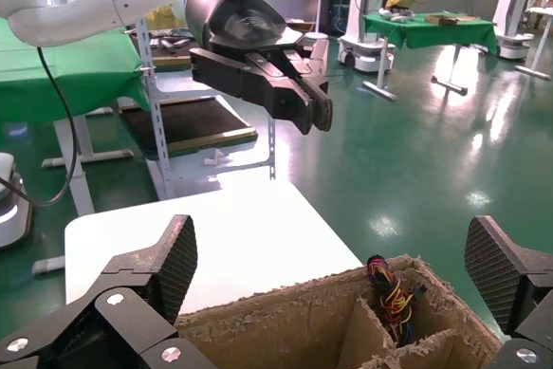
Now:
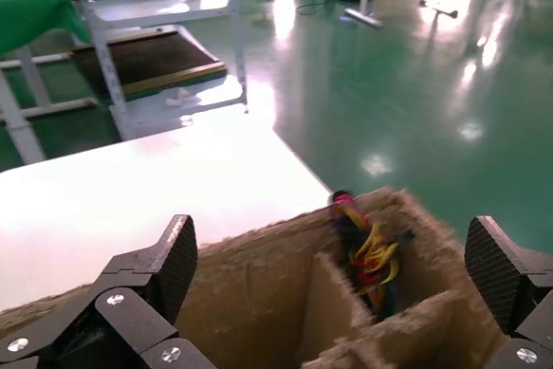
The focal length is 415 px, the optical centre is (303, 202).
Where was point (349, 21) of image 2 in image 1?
[366, 92]
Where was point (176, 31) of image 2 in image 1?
[213, 97]
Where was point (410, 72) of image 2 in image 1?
[421, 143]
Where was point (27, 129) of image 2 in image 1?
[83, 178]
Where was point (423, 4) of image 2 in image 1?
[435, 80]
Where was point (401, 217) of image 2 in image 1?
[417, 276]
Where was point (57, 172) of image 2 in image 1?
[124, 220]
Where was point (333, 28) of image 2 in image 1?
[350, 98]
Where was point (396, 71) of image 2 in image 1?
[408, 141]
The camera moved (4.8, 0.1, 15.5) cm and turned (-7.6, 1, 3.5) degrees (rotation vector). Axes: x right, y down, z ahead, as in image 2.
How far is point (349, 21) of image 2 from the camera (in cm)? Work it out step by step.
Same point in image 1: (366, 92)
Lens distortion: small
Corrected for the turn = (366, 92) rotated by (7.6, -1, -3.5) degrees = (352, 27)
Parallax in y = 27 − 21 = 6 px, too small to triangulate
Depth by eye ≈ 373.7 cm
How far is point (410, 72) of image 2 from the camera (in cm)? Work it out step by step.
Same point in image 1: (421, 143)
Lens distortion: small
Corrected for the turn = (421, 143) rotated by (7.6, -1, -3.5) degrees = (411, 79)
Parallax in y = 79 − 72 = 7 px, too small to triangulate
Depth by eye ≈ 293.8 cm
